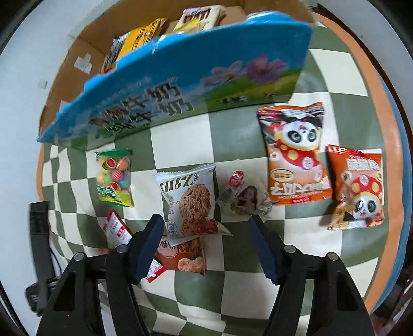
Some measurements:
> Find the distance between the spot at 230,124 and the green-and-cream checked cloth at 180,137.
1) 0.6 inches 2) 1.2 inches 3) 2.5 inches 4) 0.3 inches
3) 2.5 inches
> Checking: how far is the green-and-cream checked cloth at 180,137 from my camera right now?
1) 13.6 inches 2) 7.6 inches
2) 7.6 inches
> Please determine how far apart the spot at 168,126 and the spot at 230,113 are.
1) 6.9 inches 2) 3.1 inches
2) 3.1 inches
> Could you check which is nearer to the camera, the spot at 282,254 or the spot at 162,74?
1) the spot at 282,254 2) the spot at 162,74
1) the spot at 282,254
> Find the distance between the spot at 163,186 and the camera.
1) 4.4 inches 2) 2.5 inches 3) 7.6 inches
3) 7.6 inches
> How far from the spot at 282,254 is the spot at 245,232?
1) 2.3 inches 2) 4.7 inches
2) 4.7 inches
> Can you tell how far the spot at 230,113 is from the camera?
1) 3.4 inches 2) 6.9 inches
2) 6.9 inches
